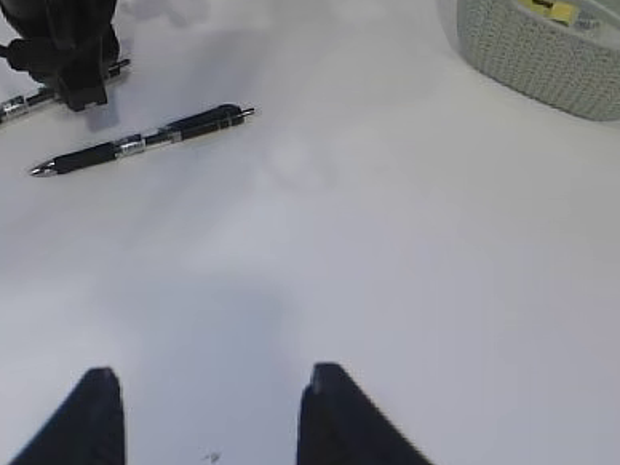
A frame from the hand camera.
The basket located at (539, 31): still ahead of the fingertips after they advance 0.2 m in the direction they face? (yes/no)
yes
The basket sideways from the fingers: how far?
0.197 m right, more or less.
